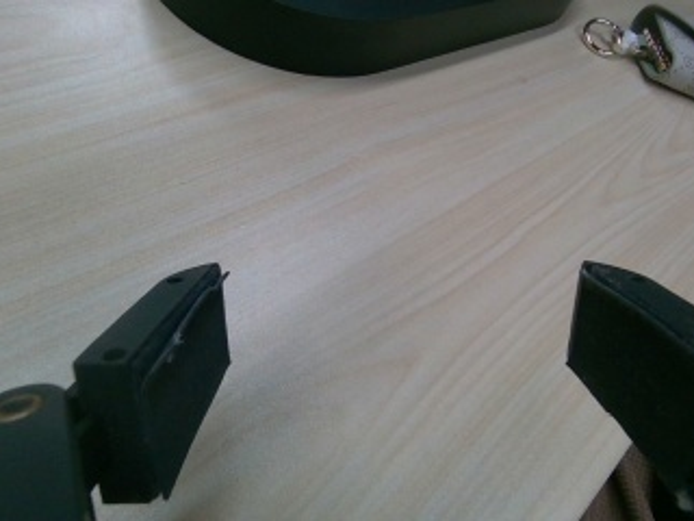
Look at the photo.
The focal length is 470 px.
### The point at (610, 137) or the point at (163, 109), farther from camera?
The point at (610, 137), it's more distant.

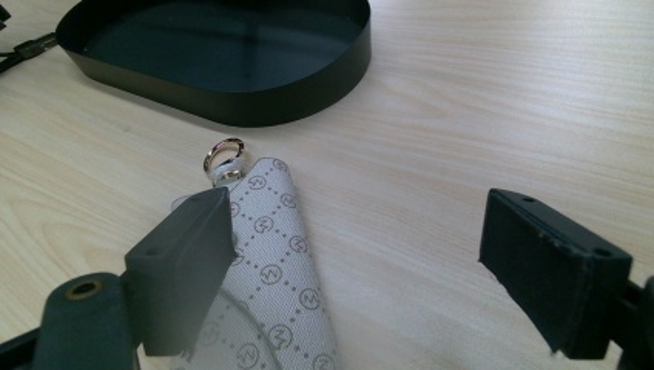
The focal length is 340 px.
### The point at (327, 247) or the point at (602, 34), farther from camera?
The point at (602, 34), it's more distant.

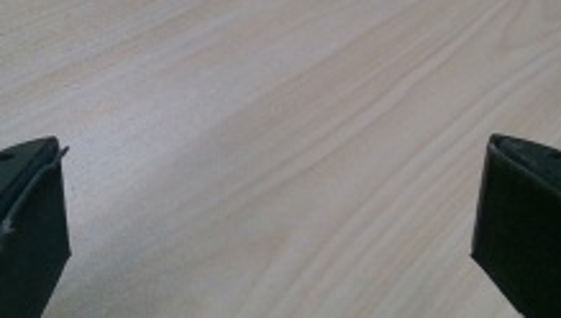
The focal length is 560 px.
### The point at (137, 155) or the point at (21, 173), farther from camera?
The point at (137, 155), it's more distant.

